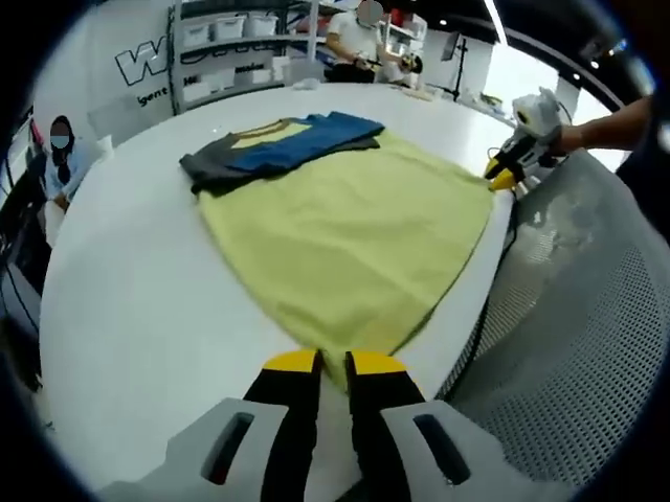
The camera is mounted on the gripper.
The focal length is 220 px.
1. Guess how far pixel (341, 194) is from the lens.
A) 37.3 centimeters
B) 60.6 centimeters
C) 98.4 centimeters
D) 22.9 centimeters
D
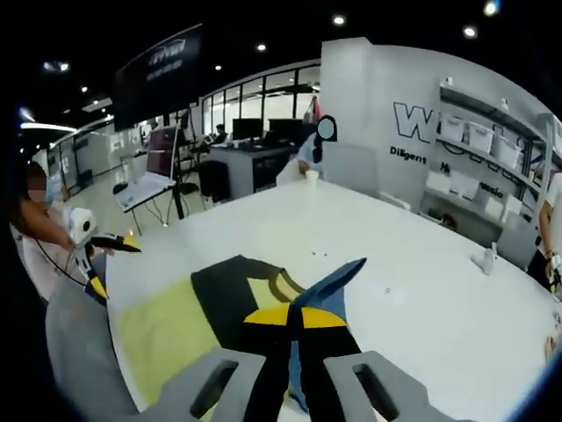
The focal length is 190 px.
2. Guess how far the garment @ (157, 330) is from the lens.
A) 16.0 centimeters
B) 25.8 centimeters
B
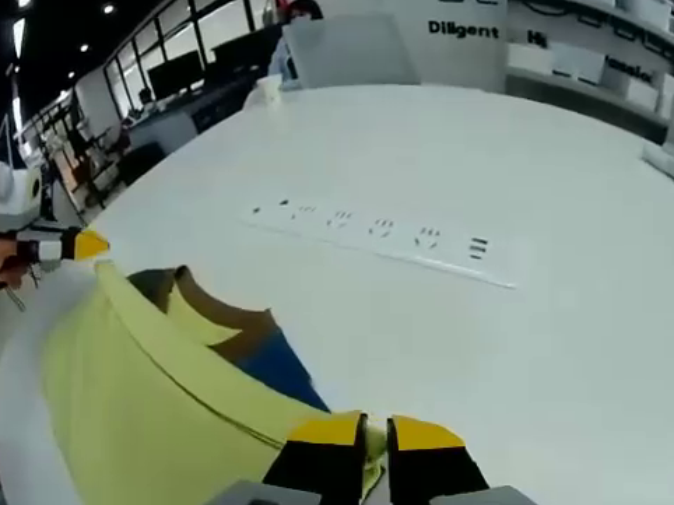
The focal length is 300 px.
3. Guess how far the garment @ (144, 404) is from the lens.
A) 16.3 centimeters
B) 8.5 centimeters
C) 31.3 centimeters
A
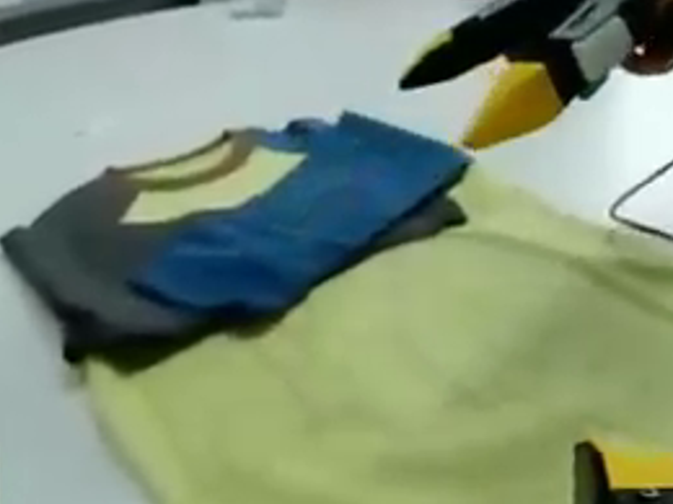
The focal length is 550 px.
4. Guess how far the yellow template @ (443, 438) is from the lens.
A) 11.1 centimeters
B) 5.2 centimeters
C) 23.6 centimeters
D) 2.4 centimeters
C
